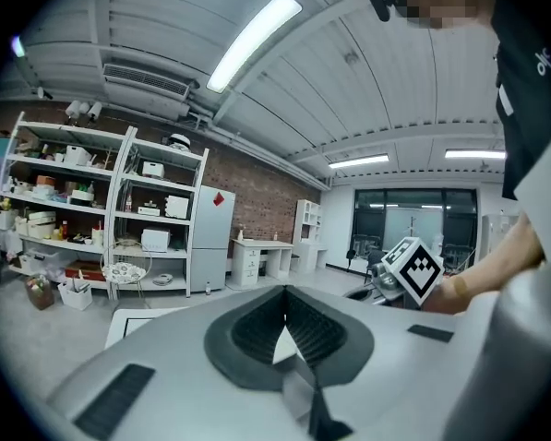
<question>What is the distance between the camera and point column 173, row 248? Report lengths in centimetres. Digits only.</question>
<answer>166.8</answer>
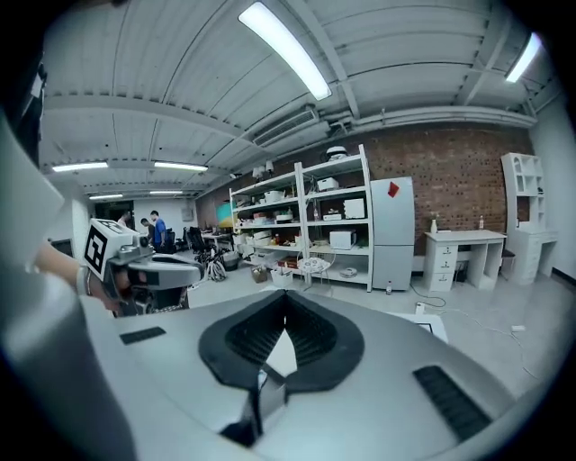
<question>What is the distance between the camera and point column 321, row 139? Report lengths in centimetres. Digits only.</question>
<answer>227.7</answer>
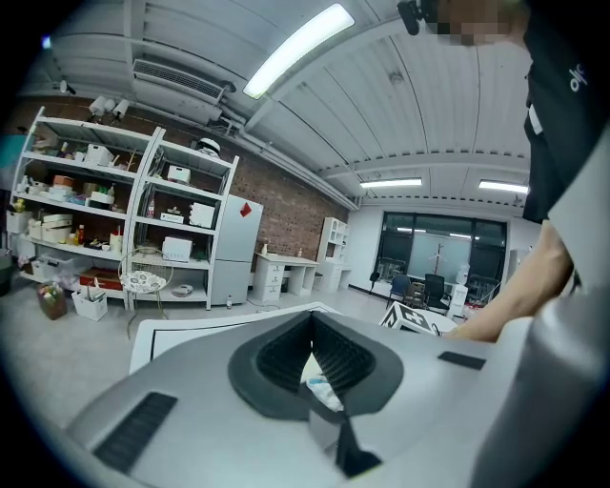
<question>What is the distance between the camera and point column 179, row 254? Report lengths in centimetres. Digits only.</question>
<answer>130.0</answer>
